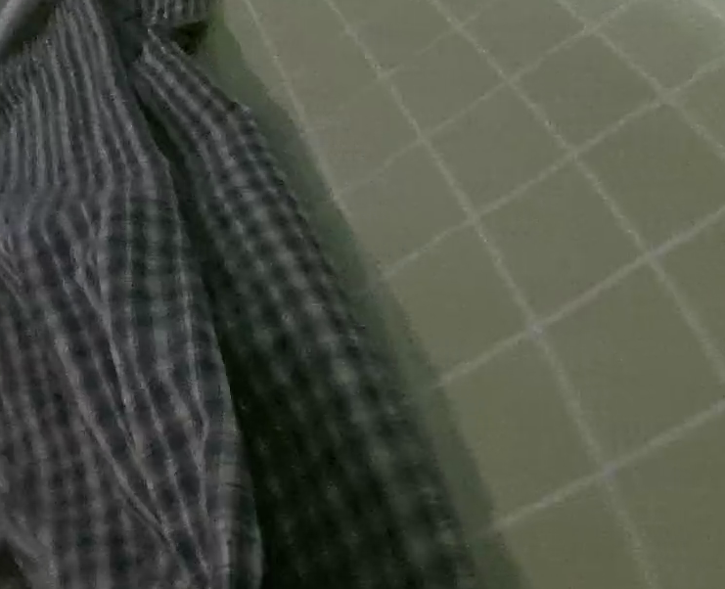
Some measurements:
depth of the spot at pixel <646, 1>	23.5 centimeters
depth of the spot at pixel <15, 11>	53.7 centimeters
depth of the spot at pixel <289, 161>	29.7 centimeters
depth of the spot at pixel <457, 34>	28.0 centimeters
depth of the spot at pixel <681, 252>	18.4 centimeters
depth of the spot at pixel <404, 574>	15.1 centimeters
